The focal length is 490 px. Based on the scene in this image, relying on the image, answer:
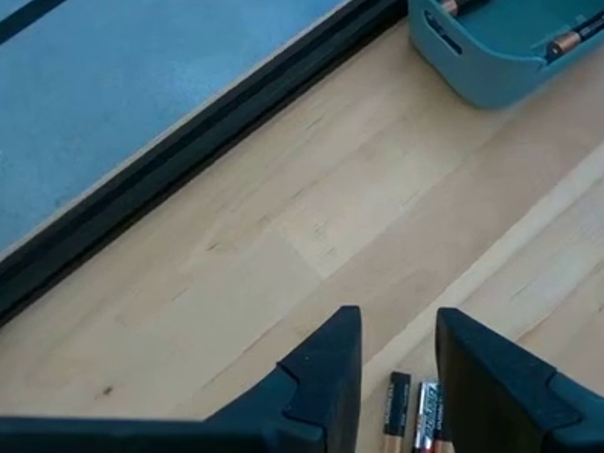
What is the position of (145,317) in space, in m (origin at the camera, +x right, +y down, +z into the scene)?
(-0.083, 0.049, 0.267)

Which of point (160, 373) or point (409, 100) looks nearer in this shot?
point (160, 373)

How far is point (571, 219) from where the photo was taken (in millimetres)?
261

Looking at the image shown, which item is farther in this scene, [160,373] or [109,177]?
[109,177]

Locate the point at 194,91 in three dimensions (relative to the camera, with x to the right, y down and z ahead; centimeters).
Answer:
(-28.0, -35.3, 132.0)

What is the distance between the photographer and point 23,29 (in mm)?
1454

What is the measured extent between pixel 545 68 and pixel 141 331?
25.4 cm

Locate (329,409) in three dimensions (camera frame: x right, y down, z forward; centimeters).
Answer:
(0.4, 2.4, 6.2)

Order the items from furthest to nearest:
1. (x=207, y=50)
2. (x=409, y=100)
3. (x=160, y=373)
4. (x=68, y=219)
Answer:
1. (x=207, y=50)
2. (x=409, y=100)
3. (x=68, y=219)
4. (x=160, y=373)

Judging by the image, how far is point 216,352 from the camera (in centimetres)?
25.6

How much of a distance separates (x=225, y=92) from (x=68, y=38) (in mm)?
1358

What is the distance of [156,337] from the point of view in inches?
10.33

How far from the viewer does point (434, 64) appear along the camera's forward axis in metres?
0.292

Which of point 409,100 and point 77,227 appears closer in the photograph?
point 77,227

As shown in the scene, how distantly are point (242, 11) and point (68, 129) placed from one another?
566mm

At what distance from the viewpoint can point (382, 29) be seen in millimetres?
314

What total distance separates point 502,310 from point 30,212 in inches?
49.27

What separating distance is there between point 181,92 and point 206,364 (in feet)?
3.867

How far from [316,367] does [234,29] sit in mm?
1437

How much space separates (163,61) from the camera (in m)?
1.366

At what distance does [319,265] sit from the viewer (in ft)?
0.876

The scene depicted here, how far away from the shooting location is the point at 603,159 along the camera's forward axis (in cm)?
27.1

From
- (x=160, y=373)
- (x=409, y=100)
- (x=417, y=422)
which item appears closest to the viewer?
(x=417, y=422)
